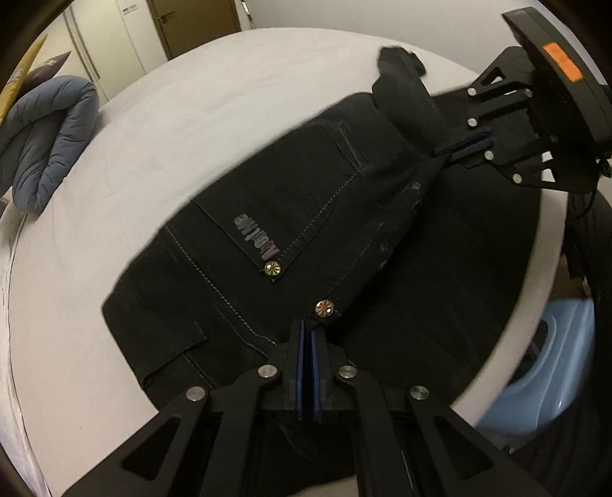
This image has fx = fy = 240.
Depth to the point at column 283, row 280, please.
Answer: Approximately 0.136 meters.
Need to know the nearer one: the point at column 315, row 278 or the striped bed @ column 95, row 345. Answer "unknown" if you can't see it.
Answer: unknown
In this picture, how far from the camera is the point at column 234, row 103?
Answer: Approximately 0.317 meters.
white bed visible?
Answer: Yes.
